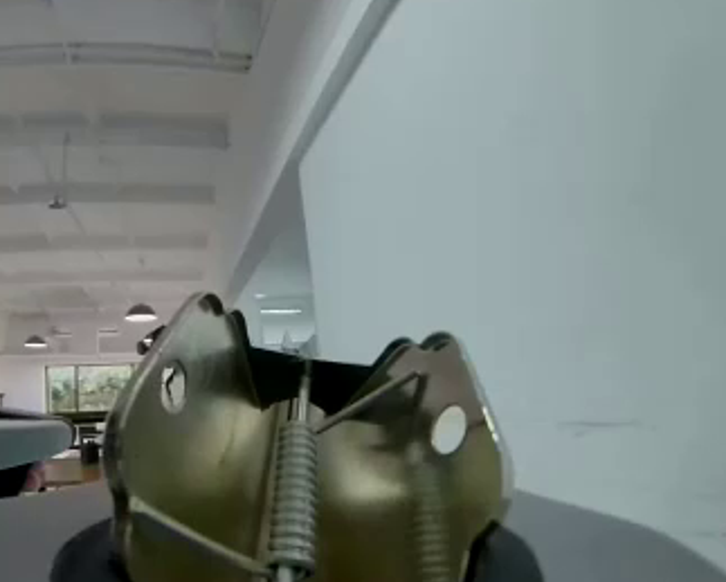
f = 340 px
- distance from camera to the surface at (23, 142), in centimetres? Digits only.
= 208.7
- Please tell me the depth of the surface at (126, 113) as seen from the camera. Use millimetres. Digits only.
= 2529
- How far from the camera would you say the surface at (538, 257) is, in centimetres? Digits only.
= 56.0
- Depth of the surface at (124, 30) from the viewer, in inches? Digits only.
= 61.0
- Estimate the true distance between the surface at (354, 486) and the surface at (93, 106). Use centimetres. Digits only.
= 371.4
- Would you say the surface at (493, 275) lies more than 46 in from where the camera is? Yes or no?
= no
